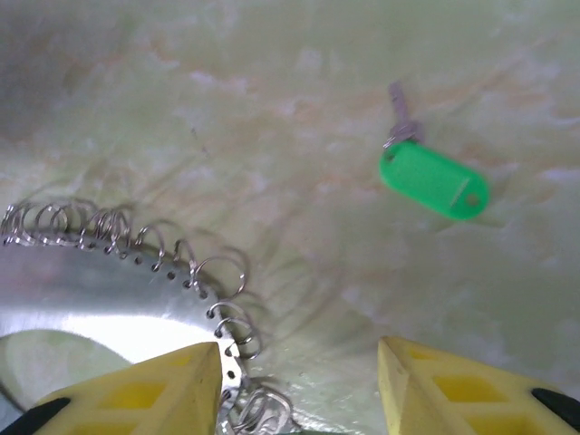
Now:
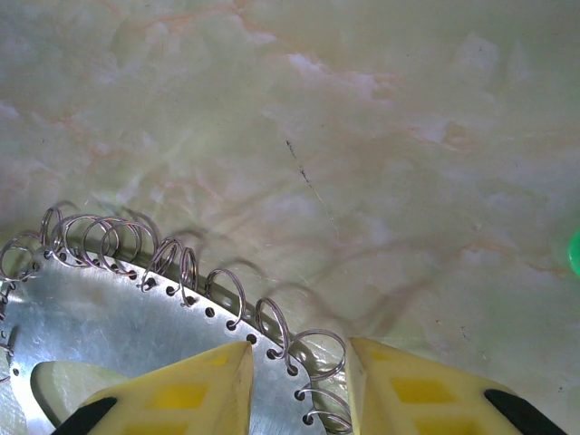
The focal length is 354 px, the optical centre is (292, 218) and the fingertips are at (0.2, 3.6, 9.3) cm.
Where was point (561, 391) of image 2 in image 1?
[394, 272]
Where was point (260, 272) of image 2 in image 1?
[177, 227]
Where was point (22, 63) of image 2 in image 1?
out of view
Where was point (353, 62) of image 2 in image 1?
[233, 72]
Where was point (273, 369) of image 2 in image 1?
[189, 297]
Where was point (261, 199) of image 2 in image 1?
[175, 174]
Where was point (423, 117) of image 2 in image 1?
[280, 100]
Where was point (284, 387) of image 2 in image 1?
[198, 309]
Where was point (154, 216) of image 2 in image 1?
[96, 199]
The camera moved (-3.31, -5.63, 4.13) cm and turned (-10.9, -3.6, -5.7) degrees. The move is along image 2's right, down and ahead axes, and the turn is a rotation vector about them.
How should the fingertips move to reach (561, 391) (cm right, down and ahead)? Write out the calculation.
In image 1: (394, 272)
Lens distortion: small
With the camera's turn undone = (394, 272) rotated by (10.9, 3.6, 5.7) degrees = (414, 216)
Shift in y = 216 - 391 = -175 px
Pixels from centre = 216 - 218 = -2 px
Depth = (focal length × move down - pixels from centre × move ahead) / shift = (354 × (-5.63) - (-2) × 4.13) / (-175) = (-1993.02 - (-8.26)) / (-175) = -1984.76 / (-175) = 11.3 cm
Right of the camera = (x - centre x) × depth / focal length = (561 - 292) × 11.3 / 354 = 8.6 cm
Down from the camera = (y - centre y) × depth / focal length = (391 - 218) × 11.3 / 354 = 5.5 cm
Offset = (right, down, depth) - fingertips = (8.6, 5.5, 11.3) - (0.2, 3.6, 9.3) = (8.4, 1.9, 2.0) cm
Between the fingers? no
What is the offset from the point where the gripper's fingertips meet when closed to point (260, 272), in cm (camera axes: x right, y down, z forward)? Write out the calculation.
In image 1: (177, 227)
Lens distortion: small
With the camera's turn undone = (177, 227) rotated by (10.9, 3.6, 5.7) degrees = (203, 149)
Shift in y = 149 - 272 = -123 px
Pixels from centre = 149 - 218 = -69 px
Depth = (focal length × move down - pixels from centre × move ahead) / shift = (354 × (-5.63) - (-69) × 4.13) / (-123) = (-1993.02 - (-284.97)) / (-123) = -1708.05 / (-123) = 13.9 cm
Right of the camera = (x - centre x) × depth / focal length = (260 - 292) × 13.9 / 354 = -1.3 cm
Down from the camera = (y - centre y) × depth / focal length = (272 - 218) × 13.9 / 354 = 2.1 cm
Offset = (right, down, depth) - fingertips = (-1.3, 2.1, 13.9) - (0.2, 3.6, 9.3) = (-1.5, -1.5, 4.6) cm
Between the fingers? no
